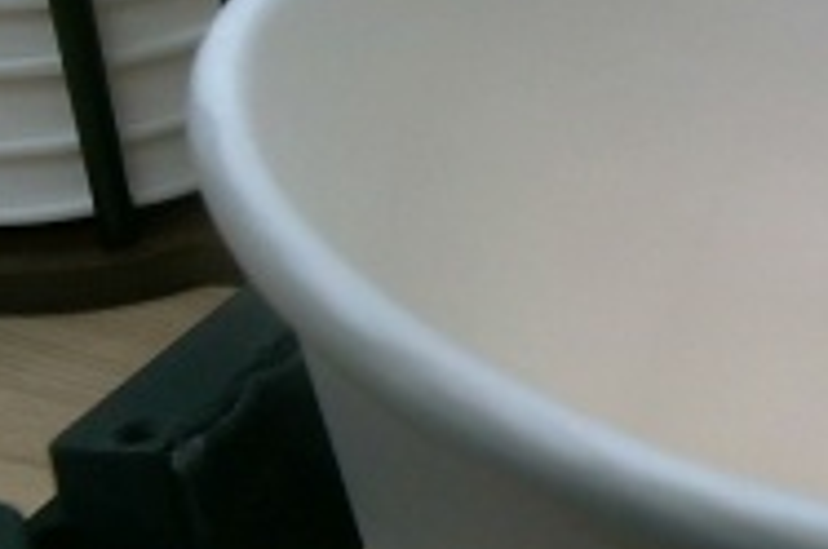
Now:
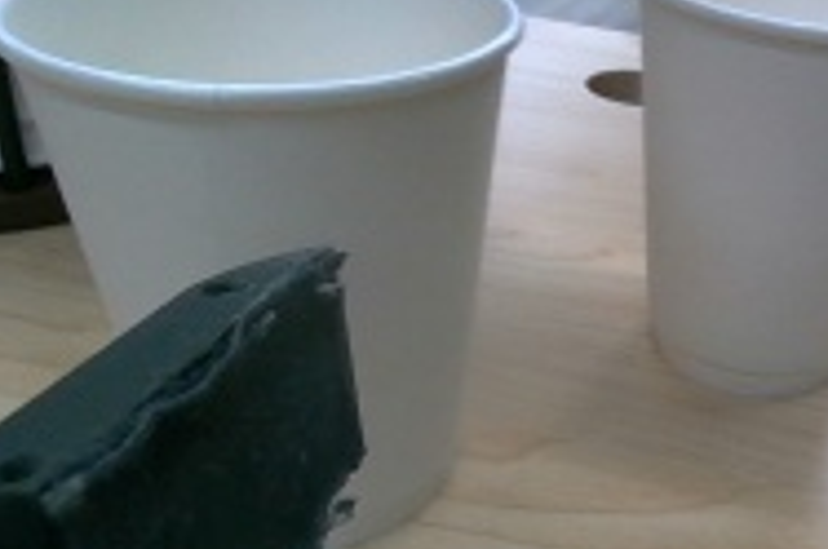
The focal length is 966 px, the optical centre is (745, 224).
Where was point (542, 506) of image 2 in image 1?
out of view
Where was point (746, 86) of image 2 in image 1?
out of view
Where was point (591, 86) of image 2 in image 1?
hidden
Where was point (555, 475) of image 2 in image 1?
out of view
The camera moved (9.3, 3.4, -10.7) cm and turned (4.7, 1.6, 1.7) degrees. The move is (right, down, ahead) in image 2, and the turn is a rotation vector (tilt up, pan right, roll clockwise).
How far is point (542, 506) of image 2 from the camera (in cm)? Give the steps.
Match in image 1: out of view, so can't triangulate
Depth ≈ 22.3 cm
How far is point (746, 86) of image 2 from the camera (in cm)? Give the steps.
Match in image 1: out of view, so can't triangulate
Depth ≈ 21.9 cm
